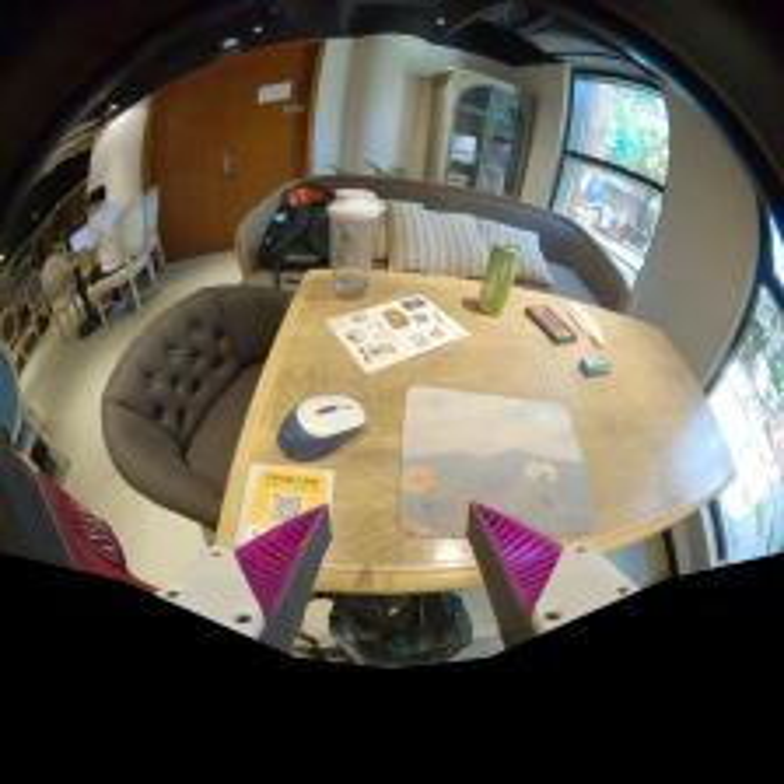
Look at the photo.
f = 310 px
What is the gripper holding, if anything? Nothing
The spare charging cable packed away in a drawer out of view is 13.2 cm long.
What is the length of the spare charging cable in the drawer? The spare charging cable is 13.2 cm long.
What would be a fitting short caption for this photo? Robot gripper at a café table
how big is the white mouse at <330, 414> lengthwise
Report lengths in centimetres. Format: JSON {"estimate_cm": 10.6}
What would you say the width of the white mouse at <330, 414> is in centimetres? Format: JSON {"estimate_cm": 6.2}
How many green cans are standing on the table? One
